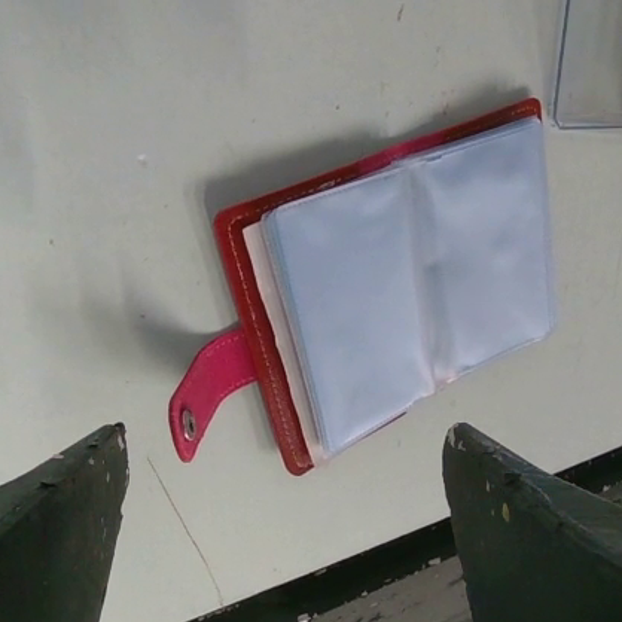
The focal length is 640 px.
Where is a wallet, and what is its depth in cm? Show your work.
Pixel: (389, 259)
Edges: (319, 175), (407, 409)
Size in the image = √((407 − 319)² + (409 − 175)²) = 250 px
Real size ≈ 9.9 cm
Distance = focal length × real size / size in the image = 640 × 9.9 / 250 = 25.3 cm
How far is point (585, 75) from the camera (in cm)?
28.6
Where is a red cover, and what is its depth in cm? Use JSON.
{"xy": [244, 215], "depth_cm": 20.8}
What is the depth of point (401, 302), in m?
0.245
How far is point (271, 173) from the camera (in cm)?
21.8
